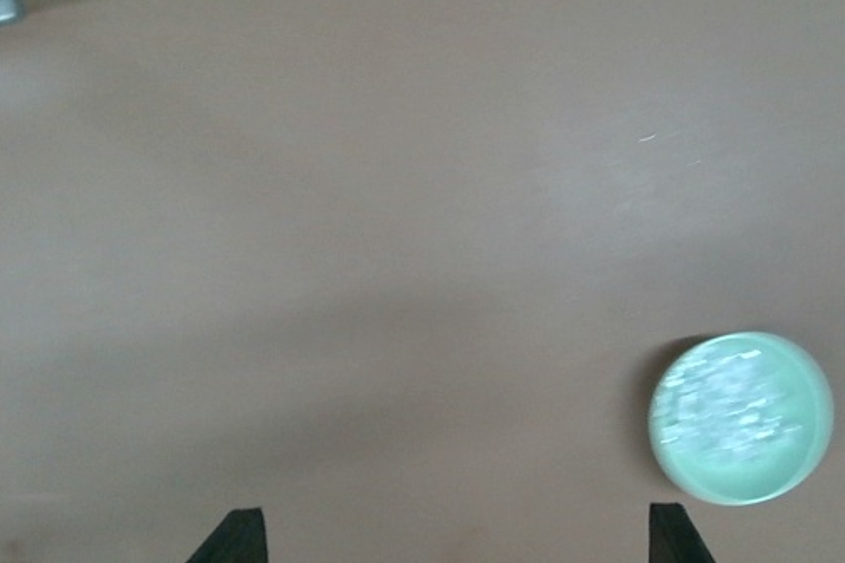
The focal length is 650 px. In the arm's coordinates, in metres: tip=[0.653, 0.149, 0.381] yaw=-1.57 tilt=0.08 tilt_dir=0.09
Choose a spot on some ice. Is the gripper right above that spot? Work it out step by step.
Ice: pixel (736, 409)
Going straight down, the gripper lands at: (488, 336)
Error right in the picture ≈ 0.202 m
Error up in the picture ≈ -0.060 m
Picture right, in the arm's axes = (cos(yaw), sin(yaw)) = (cos(-1.57), sin(-1.57)) = (0.001, -1.000)
Picture up, in the arm's axes = (-sin(yaw), cos(yaw)) = (1.000, 0.001)
Move = error right · picture right + error up · picture up = 0.202 · (0.001, -1.000) + (-0.060) · (1.000, 0.001) = (-0.060, -0.202) m
New position = tip + move = (0.653, 0.149) + (-0.060, -0.202) = (0.593, -0.053) m
Distance to move = √((-0.060)² + (-0.202)²) = 0.211 m
Lined up (within 0.02 m)? 0.211 ≥ 0.02, so no
